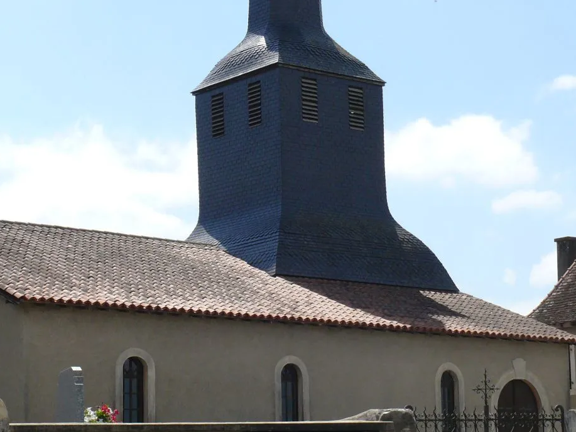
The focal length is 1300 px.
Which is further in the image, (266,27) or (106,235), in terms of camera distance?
(266,27)

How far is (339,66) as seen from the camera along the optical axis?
118ft

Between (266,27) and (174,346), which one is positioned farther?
(266,27)

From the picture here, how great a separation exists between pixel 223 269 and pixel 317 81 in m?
7.35

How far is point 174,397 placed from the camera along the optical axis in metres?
25.3

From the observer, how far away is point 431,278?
3507 cm

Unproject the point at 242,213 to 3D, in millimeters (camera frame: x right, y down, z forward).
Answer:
(-1195, -57, 34377)

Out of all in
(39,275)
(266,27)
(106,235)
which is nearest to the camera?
(39,275)

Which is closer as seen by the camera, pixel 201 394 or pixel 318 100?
pixel 201 394

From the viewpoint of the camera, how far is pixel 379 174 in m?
36.2

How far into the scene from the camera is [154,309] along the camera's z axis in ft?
81.5

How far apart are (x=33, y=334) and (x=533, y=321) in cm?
1524

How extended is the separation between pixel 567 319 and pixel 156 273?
49.9 ft

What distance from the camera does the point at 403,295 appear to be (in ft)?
108

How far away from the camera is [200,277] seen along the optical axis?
28620mm

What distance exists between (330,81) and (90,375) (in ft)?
46.0

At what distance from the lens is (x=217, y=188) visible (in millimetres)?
35494

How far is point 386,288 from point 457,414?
4156mm

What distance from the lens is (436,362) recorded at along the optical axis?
29990 millimetres

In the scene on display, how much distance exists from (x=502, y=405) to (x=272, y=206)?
770 cm

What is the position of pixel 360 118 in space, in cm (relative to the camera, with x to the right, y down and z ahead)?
(203, -270, 3616)

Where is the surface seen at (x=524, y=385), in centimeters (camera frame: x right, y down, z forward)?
(589, 424, 3221)

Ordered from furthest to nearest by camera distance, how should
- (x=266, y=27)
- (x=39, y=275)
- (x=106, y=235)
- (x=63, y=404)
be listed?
(x=266, y=27) → (x=106, y=235) → (x=39, y=275) → (x=63, y=404)
